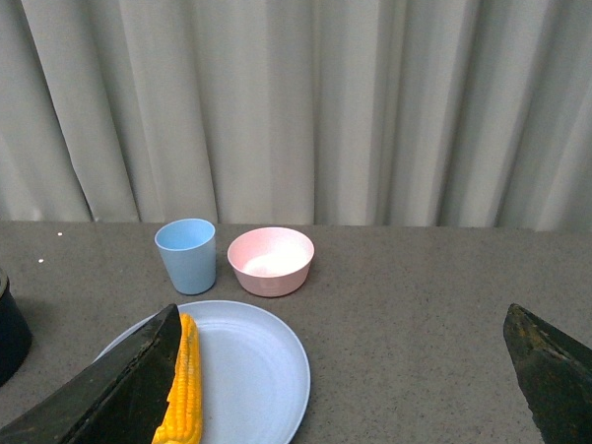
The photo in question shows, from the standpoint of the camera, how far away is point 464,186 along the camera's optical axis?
0.674m

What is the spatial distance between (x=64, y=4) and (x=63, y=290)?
0.386 m

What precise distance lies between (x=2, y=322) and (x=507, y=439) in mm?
510

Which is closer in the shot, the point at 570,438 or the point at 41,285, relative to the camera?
the point at 570,438

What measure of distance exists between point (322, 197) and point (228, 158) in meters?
0.178

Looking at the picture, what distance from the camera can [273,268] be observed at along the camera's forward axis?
583 millimetres

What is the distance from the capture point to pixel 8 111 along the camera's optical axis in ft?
1.978

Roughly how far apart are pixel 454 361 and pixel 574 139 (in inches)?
15.96

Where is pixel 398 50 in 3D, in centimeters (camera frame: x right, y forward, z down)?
(15.2, 58.0, -25.5)

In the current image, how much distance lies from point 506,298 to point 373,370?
0.226 m

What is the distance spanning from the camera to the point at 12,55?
22.20 inches

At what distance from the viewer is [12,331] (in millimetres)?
425

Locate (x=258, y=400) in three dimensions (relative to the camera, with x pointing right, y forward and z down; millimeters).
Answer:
(-37, 386, 177)

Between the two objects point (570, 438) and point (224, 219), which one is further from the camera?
point (224, 219)

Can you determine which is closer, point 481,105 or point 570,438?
point 570,438

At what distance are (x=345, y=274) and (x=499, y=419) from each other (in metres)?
0.263

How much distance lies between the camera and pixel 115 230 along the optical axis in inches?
27.03

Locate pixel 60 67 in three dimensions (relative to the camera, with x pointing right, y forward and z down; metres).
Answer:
(-0.330, 0.553, -0.217)

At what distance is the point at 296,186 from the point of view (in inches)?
26.18

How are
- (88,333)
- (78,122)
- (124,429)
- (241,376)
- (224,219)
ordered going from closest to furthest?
(124,429) → (241,376) → (88,333) → (78,122) → (224,219)

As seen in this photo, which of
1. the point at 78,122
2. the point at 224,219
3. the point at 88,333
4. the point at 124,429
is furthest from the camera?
the point at 224,219

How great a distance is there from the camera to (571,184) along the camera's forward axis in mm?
619

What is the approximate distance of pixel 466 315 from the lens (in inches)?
19.16
